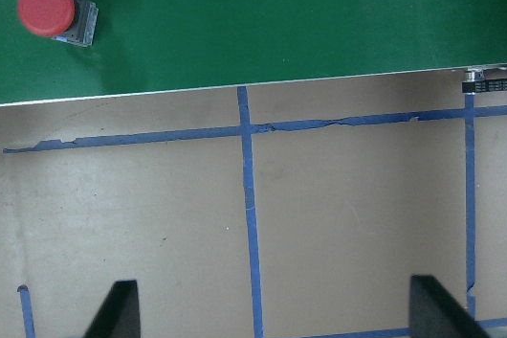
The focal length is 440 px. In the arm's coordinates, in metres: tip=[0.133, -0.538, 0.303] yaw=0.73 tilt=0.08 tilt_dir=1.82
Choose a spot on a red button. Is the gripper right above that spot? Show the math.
Red button: pixel (48, 9)
Going straight down, the gripper lands at: (240, 169)
Error right in the image ≈ -0.137 m
Error up in the image ≈ 0.136 m
Image right, in the arm's axes = (cos(yaw), sin(yaw)) = (cos(0.73), sin(0.73)) = (0.745, 0.667)
Image up, in the arm's axes = (-sin(yaw), cos(yaw)) = (-0.667, 0.745)
Move = error right * image right + error up * image up = -0.137 * (0.745, 0.667) + 0.136 * (-0.667, 0.745) = (-0.193, 0.010) m
Goal = tip + move = (0.133, -0.538) + (-0.193, 0.010) = (-0.060, -0.528) m
Distance to move = sqrt((-0.193)^2 + 0.010^2) = 0.193 m
Lined up (within 0.02 m)? 0.193 >= 0.02, so no
